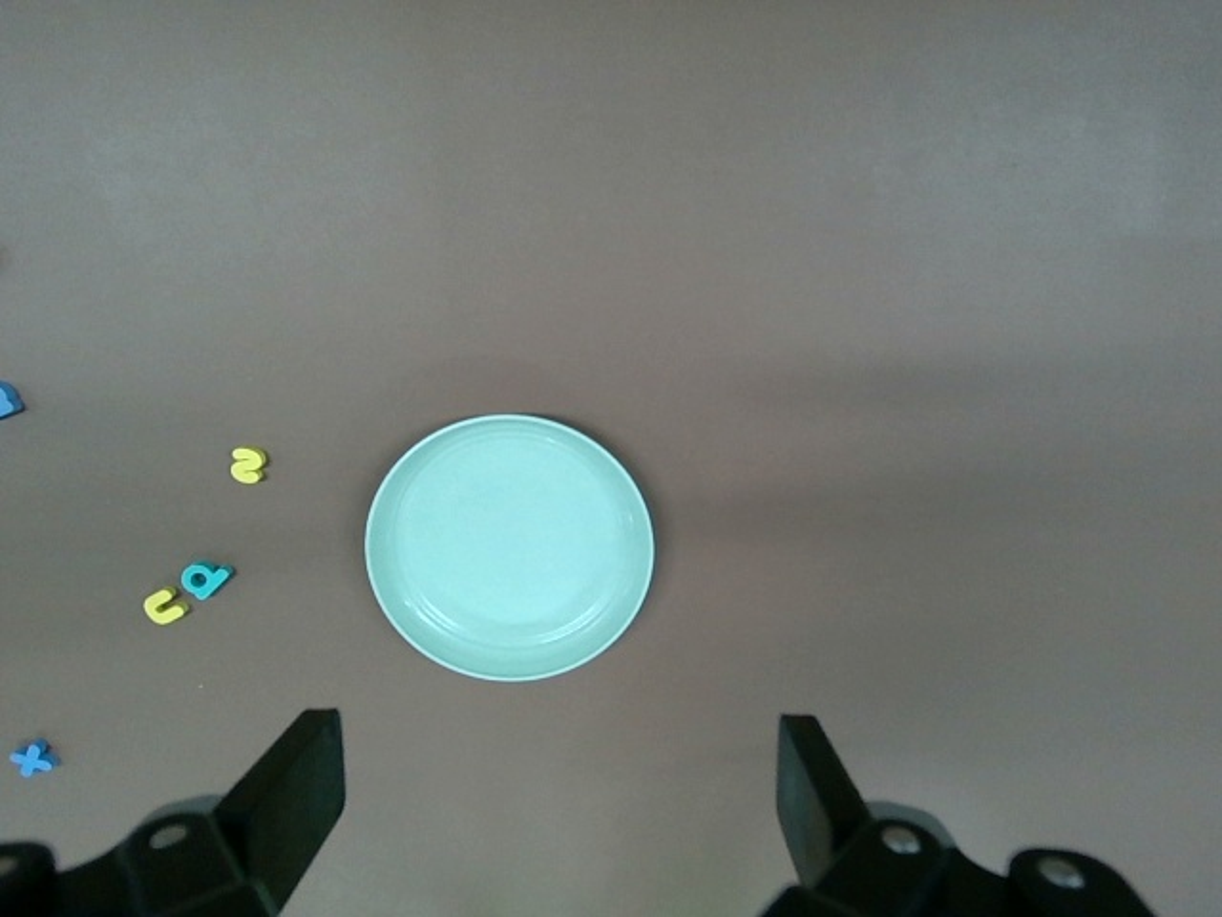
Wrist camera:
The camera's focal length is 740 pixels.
(1) Judging by the image, how wide do you think the green plate located at [510, 547] is, in centimeters?
Solution: about 19.9 cm
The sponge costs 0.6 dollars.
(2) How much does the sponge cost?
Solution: 0.6 dollars
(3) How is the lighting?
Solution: The lighting is fairly dim and uneven, with soft shadows on the surface.
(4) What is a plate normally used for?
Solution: It is normally used for serving or holding food.
(5) How far is the green plate located at [510, 547] from me, looking through this camera, in centimeters?
Solution: about 53.2 cm
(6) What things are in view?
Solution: A light turquoise plate, several small yellow and blue letter-shaped pieces, and two black gripper fingers are on or above a grey-brown surface.
